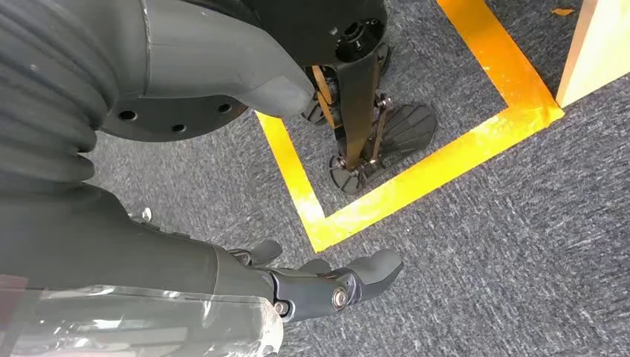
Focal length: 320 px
<question>am i right that the surface at [523, 74] is further from camera than the surface at [198, 207]
Reply YES or NO.</question>
<answer>NO.</answer>
<question>Depth of the surface at [523, 294] from the viewer?</question>
<answer>64.0cm.</answer>
<question>the camera and the surface at [466, 256] more than 100cm apart? Reply YES or NO.</question>
<answer>NO.</answer>
<question>Give the depth of the surface at [414, 21] relative to the camera.</question>
<answer>81.9cm.</answer>
